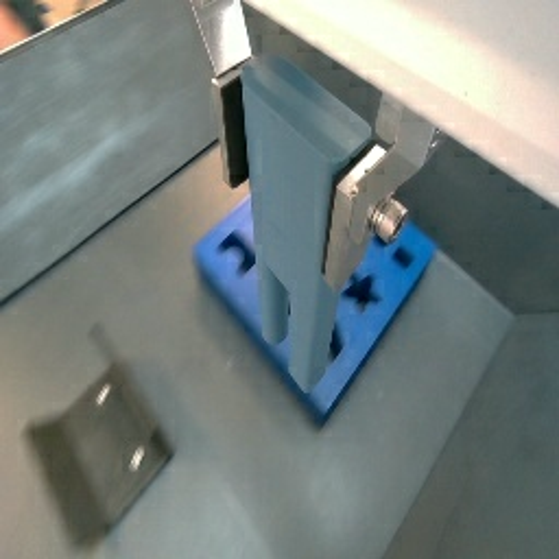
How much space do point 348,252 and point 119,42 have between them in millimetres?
551

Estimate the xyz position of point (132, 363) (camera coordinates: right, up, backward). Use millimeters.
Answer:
(-180, -81, -433)

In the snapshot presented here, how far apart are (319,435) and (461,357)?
20.1 cm

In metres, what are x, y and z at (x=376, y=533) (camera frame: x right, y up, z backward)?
(0.108, -0.199, -0.353)

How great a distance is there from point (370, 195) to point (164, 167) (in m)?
0.52

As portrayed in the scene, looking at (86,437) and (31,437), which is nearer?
(31,437)

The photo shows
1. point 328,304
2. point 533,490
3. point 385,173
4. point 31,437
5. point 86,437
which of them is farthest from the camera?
point 86,437

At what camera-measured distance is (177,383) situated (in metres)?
0.42

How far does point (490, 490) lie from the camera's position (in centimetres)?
32.2

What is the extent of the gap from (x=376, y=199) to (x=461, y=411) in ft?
1.25

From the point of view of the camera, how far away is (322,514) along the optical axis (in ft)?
1.18

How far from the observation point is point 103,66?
0.51 meters

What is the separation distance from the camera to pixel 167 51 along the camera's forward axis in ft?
1.83

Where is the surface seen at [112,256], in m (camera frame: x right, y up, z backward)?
(-0.238, 0.025, -0.501)

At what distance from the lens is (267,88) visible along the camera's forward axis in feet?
0.40

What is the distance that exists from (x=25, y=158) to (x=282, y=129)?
50.5cm

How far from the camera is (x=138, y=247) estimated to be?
508mm

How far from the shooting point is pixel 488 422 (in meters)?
0.37

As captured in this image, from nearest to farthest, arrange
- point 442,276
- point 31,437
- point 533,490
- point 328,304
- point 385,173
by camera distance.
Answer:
point 385,173 < point 328,304 < point 533,490 < point 31,437 < point 442,276

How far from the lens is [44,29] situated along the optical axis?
0.48 metres

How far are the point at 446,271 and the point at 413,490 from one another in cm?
23.7

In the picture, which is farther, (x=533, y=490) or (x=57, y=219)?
(x=57, y=219)

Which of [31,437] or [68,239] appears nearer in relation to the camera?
[31,437]
